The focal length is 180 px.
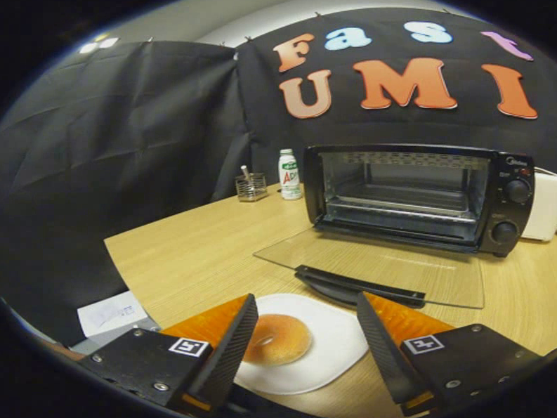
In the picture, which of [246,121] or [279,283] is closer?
[279,283]

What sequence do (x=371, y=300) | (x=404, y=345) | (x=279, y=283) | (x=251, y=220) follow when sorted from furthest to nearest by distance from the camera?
(x=251, y=220)
(x=279, y=283)
(x=371, y=300)
(x=404, y=345)

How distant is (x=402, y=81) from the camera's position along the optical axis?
500 mm

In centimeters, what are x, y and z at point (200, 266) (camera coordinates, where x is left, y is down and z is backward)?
(16.4, 11.6, -34.2)

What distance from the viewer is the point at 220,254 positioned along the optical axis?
374 mm

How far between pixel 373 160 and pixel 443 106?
0.602 m

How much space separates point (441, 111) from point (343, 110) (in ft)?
1.467

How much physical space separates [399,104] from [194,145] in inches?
36.11

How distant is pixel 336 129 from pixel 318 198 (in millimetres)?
559

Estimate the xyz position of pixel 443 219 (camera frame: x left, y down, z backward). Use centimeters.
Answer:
(-32.5, 1.8, -25.4)

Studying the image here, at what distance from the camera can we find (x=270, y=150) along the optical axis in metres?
0.903

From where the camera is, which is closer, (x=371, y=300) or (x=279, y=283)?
(x=371, y=300)

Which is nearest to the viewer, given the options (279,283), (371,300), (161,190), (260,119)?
(371,300)

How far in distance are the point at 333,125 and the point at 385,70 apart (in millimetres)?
372

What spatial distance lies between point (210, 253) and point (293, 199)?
1.077 ft

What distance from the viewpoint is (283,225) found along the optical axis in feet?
1.454

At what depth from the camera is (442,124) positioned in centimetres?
46.2

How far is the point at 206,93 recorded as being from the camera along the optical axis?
28.72 inches

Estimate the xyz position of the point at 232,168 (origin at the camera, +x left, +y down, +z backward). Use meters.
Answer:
(0.224, -0.196, -0.855)

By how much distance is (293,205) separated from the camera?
0.557 m

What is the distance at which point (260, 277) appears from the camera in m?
0.293

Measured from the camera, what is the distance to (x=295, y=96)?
0.814 m

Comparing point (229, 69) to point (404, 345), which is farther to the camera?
point (229, 69)
